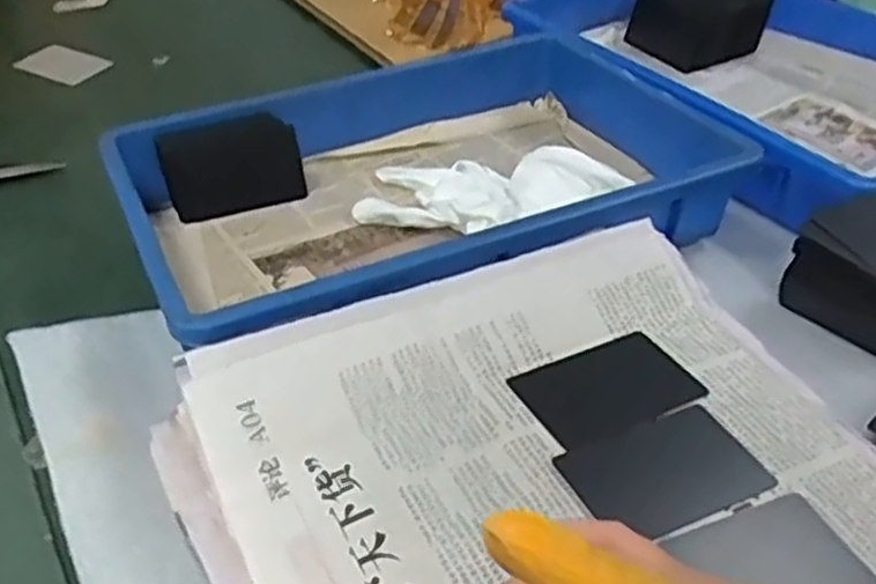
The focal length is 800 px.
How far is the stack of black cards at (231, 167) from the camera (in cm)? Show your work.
Edge pixels: (165, 181), (300, 151)
Physical size ≈ 9.9 cm
Apparent size = √((300 - 165)² + (181 - 151)²) = 138 px
Depth = focal length × physical size / apparent size = 800 × 9.9 / 138 = 57.4 cm
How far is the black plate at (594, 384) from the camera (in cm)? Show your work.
Edge pixels: (507, 381), (707, 393)
Physical size ≈ 9.9 cm
Apparent size = √((707 - 507)² + (393 - 381)²) = 200 px
Depth = focal length × physical size / apparent size = 800 × 9.9 / 200 = 39.6 cm
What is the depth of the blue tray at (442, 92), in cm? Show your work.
Edge pixels: (142, 267), (749, 139)
Physical size ≈ 41.9 cm
Apparent size = √((749 - 142)² + (267 - 139)²) = 620 px
Depth = focal length × physical size / apparent size = 800 × 41.9 / 620 = 54.1 cm
